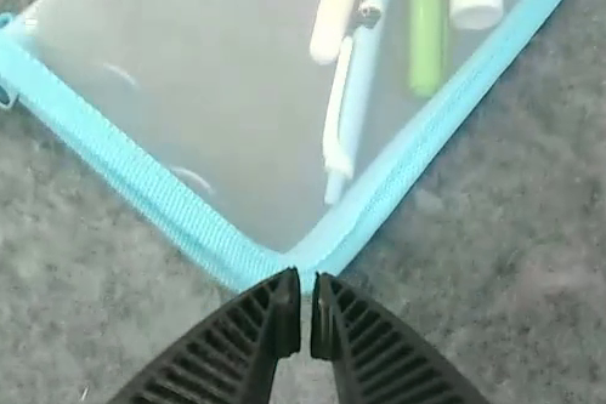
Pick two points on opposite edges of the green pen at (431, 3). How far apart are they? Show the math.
Actual span ≈ 1.5 cm
Edge pixels: (409, 3), (446, 3)
Span in pixels = 446 − 409 = 37 px
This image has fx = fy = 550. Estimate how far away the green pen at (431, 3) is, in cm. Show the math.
Depth = focal length × actual span / span in pixels = 550 × 1.5 / 37 = 22.3 cm
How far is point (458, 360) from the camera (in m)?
0.19
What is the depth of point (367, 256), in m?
0.19
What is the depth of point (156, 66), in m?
0.19
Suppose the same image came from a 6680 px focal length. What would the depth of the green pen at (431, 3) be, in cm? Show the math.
Depth = focal length × actual span / span in pixels = 6680 × 1.5 / 37 = 270.8 cm
